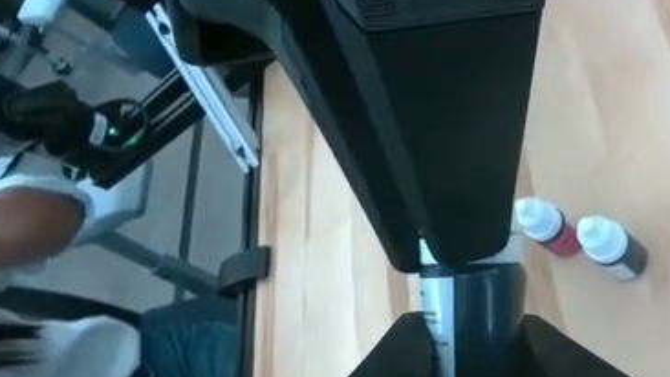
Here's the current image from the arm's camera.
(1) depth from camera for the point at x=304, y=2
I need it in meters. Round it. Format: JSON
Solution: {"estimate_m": 0.11}
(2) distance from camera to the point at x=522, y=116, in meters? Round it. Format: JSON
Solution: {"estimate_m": 0.09}
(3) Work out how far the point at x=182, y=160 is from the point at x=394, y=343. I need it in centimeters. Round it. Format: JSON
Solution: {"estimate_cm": 214}
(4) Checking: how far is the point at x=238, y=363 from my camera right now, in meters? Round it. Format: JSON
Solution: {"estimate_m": 0.43}
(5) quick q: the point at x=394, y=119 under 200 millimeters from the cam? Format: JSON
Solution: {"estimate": true}
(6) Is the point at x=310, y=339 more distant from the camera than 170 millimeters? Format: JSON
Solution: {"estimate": true}
